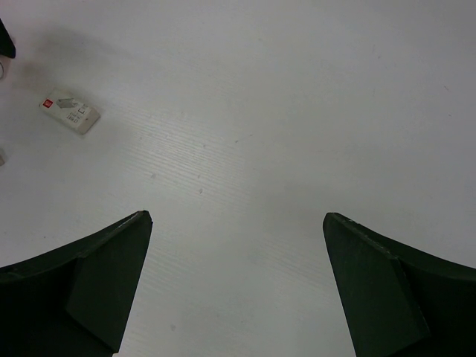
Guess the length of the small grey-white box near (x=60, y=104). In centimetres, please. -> 5.6 centimetres.
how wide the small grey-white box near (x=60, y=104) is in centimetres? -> 2.9 centimetres.
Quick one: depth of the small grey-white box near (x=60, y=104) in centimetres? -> 31.3 centimetres.
